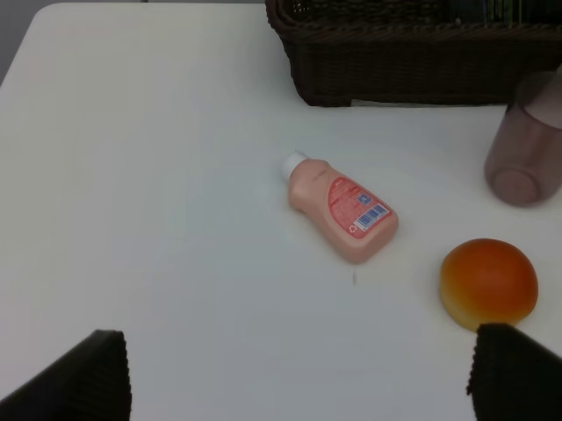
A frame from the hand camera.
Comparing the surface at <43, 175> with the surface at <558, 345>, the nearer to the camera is the surface at <558, 345>.
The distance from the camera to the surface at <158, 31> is sixty centimetres.
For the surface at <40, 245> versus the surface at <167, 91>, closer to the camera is the surface at <40, 245>.
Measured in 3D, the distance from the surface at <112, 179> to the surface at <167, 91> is twelve centimetres.
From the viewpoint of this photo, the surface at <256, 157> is forty-nine centimetres away.
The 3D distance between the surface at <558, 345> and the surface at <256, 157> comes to twenty-eight centimetres.
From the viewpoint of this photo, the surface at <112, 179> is forty-eight centimetres away.
